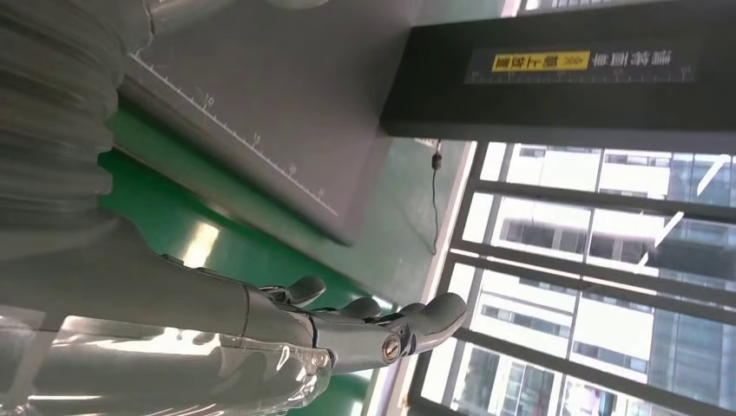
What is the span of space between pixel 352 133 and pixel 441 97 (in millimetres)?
101

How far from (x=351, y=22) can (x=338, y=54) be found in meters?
0.04

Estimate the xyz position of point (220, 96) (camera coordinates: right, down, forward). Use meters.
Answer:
(-0.093, -0.074, 0.237)

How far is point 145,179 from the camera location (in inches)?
10.54

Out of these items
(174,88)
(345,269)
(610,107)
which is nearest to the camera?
(174,88)

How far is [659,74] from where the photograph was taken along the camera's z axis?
300mm

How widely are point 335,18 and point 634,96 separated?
0.840ft

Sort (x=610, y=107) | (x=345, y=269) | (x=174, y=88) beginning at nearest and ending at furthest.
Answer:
(x=174, y=88) → (x=610, y=107) → (x=345, y=269)

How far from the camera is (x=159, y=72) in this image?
0.664ft

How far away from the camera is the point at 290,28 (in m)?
0.28

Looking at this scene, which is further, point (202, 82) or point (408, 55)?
point (408, 55)

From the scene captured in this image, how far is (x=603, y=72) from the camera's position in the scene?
1.051 feet

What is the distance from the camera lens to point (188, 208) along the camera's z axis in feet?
0.98

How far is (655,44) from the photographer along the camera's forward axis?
0.31m

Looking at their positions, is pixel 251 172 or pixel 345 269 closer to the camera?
pixel 251 172

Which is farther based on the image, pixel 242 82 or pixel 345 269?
pixel 345 269

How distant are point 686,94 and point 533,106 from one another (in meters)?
0.11

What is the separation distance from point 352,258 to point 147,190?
24.5 cm

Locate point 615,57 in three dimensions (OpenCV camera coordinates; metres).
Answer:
(0.216, -0.135, 0.320)

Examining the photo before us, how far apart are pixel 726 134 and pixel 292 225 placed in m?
0.35

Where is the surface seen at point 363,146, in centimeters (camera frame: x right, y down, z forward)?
(-0.4, -6.8, 38.6)

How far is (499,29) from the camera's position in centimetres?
38.3

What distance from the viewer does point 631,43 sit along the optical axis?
0.32m
